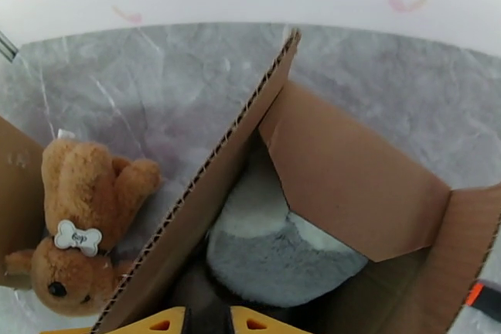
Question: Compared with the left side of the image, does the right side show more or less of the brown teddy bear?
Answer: less

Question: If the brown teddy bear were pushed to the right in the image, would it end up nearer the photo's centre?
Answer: yes

